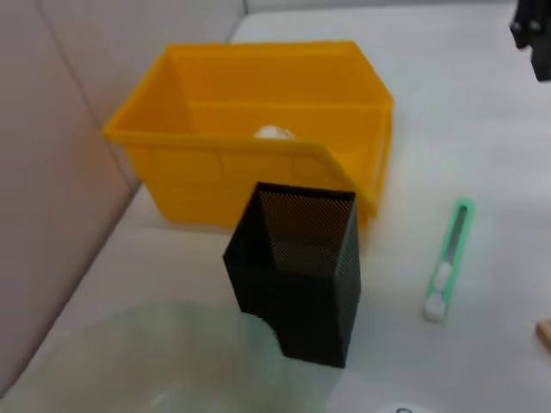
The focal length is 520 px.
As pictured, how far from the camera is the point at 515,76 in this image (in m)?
0.59

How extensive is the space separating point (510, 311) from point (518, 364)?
43 mm

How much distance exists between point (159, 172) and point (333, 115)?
0.576ft

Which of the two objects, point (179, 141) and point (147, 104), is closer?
point (179, 141)

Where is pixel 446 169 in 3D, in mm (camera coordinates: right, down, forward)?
(170, -38, 505)

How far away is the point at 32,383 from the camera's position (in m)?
0.35

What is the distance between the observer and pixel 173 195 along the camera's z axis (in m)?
0.48

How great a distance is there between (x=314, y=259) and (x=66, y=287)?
0.763ft

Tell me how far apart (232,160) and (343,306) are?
0.15 metres

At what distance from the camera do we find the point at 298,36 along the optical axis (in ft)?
2.42

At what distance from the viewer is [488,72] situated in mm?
599

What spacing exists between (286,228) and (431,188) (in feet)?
0.57

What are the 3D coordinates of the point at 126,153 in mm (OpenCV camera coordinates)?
(-120, -47, 445)

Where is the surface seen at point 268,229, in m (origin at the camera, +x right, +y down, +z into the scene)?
(-0.001, 0.016, 0.400)

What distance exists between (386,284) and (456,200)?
113 mm

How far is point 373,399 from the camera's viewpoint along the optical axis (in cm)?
36.2

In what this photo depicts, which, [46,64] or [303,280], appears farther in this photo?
[46,64]

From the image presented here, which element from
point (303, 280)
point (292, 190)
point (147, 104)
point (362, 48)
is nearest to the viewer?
point (303, 280)

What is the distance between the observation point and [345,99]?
1.629ft

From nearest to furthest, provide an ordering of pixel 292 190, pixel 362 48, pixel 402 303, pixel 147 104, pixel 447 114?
pixel 292 190, pixel 402 303, pixel 147 104, pixel 447 114, pixel 362 48

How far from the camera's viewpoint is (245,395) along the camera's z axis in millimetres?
355

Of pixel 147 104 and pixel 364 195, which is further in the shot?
pixel 147 104

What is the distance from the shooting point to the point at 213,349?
0.37m
